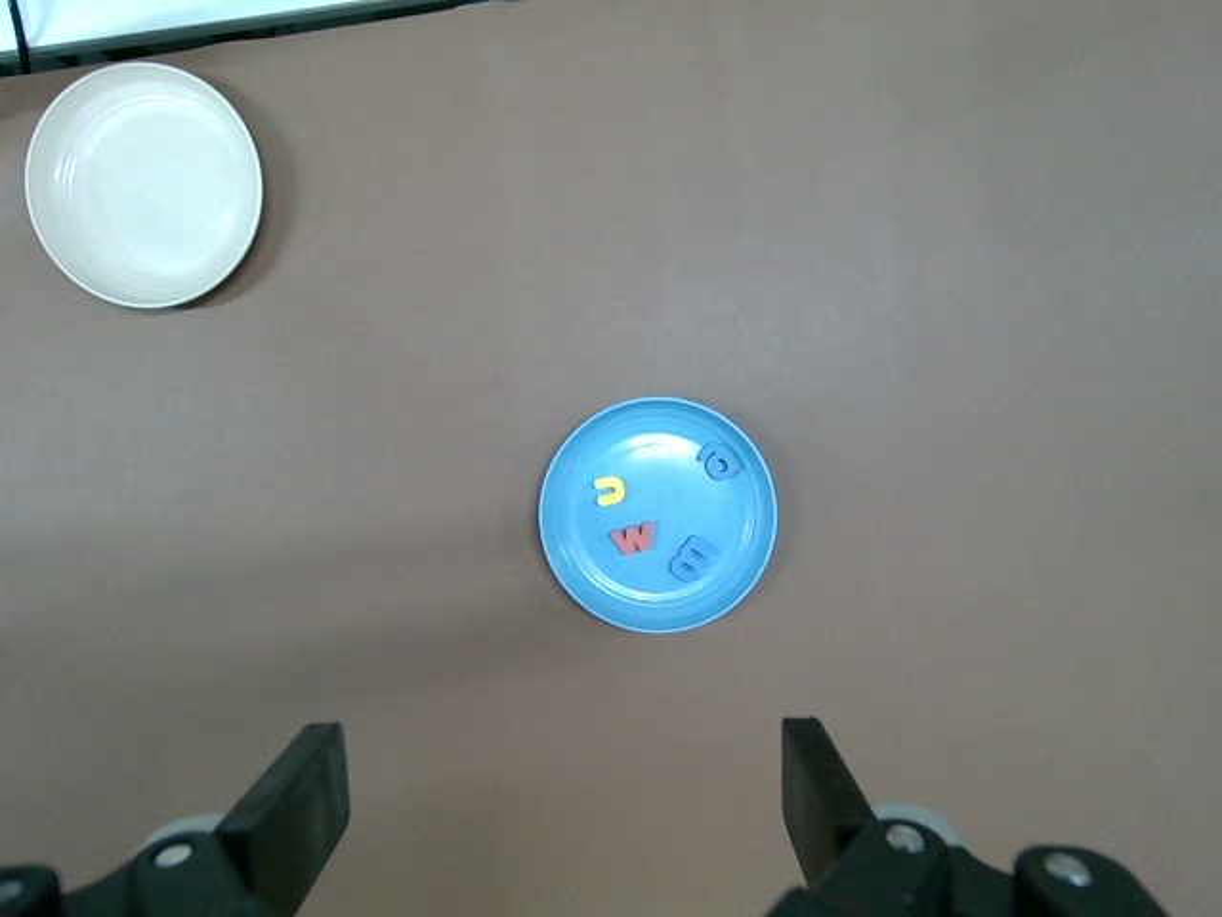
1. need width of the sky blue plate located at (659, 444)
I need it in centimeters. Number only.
20.1
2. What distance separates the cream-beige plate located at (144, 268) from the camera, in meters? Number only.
0.628
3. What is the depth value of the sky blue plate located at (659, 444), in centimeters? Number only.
63.3
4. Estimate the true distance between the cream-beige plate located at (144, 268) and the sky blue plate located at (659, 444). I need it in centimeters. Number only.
46.7
